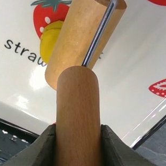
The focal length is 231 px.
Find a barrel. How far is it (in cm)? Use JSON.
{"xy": [83, 30], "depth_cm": 17.6}
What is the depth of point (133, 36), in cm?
26.3
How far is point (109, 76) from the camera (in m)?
0.293
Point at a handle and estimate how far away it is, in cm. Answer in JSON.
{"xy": [78, 112], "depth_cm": 12.9}
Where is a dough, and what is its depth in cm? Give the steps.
Position in the image: (48, 40)
Edges: (41, 57), (55, 21)
Apparent size = √((55 − 41)² + (57 − 21)²) = 39 px
Real size ≈ 4.3 cm
Distance = focal length × real size ÷ apparent size = 231 × 4.3 ÷ 39 = 25.5 cm
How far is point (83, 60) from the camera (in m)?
0.174
